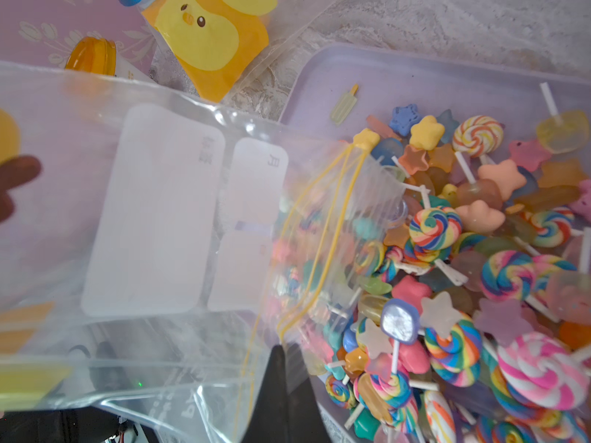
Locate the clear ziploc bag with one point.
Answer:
[158, 210]

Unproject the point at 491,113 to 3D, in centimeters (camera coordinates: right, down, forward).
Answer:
(13.6, -7.0, 18.0)

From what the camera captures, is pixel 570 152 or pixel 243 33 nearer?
pixel 570 152

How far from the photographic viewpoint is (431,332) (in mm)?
146

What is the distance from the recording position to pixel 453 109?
0.192 metres

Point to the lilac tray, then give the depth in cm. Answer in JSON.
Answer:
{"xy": [426, 69], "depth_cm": 20.1}

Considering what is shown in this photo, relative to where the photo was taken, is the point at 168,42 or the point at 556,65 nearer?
the point at 556,65

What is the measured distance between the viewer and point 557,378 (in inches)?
4.41

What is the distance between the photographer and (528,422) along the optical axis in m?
0.115

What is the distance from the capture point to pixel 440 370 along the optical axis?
0.146 m

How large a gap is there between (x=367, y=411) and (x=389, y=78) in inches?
9.87

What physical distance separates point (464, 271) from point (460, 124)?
0.105m

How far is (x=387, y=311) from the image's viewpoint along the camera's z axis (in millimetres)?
152

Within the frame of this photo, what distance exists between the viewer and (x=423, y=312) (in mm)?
144

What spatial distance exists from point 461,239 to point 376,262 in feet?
0.164

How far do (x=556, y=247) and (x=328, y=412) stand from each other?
18.9cm

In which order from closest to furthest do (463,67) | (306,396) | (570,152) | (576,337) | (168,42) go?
(306,396), (576,337), (570,152), (463,67), (168,42)

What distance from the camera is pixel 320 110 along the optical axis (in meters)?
0.245

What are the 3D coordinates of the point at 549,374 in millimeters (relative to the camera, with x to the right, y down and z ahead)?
(108, 61, 113)
